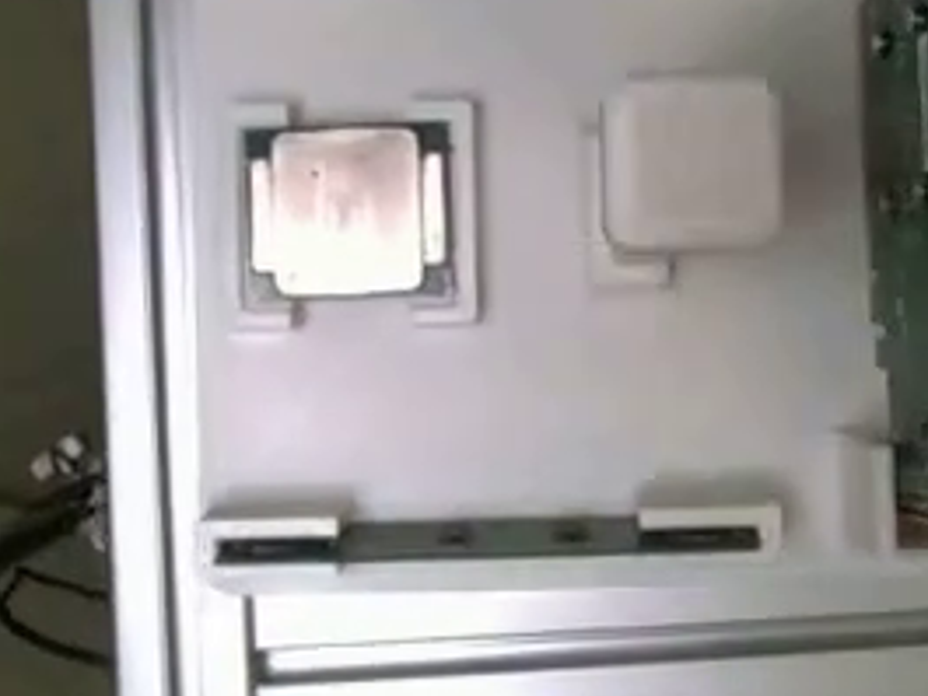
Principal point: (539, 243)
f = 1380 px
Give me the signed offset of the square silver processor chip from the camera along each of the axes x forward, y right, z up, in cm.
34.8, -4.9, 1.1
